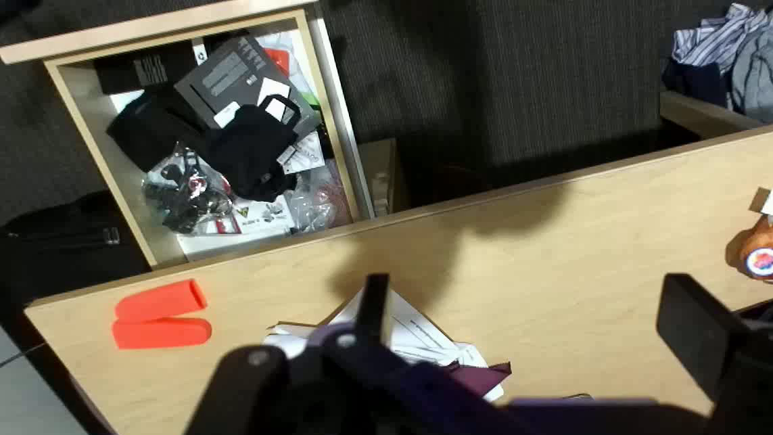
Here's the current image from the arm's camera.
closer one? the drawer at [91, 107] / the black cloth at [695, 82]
The drawer

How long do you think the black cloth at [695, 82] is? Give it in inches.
About 5.6 in

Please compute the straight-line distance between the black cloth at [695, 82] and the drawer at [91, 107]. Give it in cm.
About 122.5 cm

